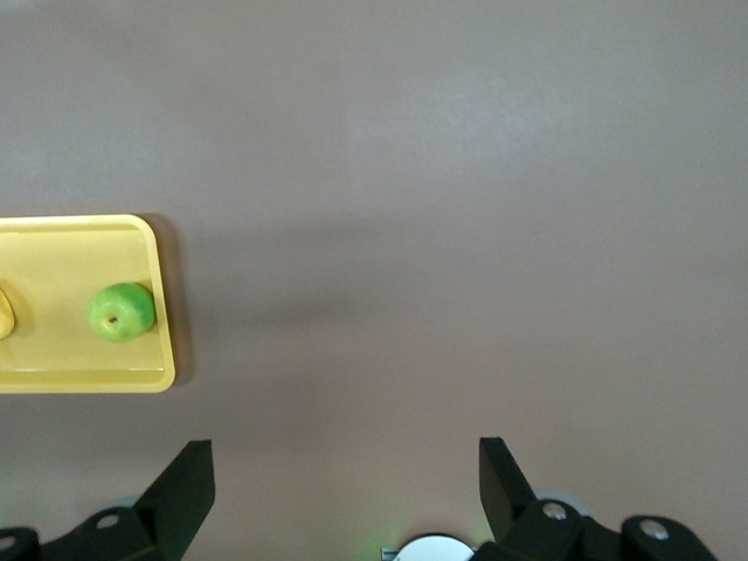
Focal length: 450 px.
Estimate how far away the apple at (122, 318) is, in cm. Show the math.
Real size ≈ 7.6 cm
Endpoints: (117, 285), (126, 340)
Size in the image = √((126 - 117)² + (340 - 285)²) = 56 px
Distance from the camera = focal length · real size / size in the image = 450 · 7.6 / 56 = 61.1 cm
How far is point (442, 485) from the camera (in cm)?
71.1
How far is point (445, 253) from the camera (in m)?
0.621
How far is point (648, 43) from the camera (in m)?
0.543
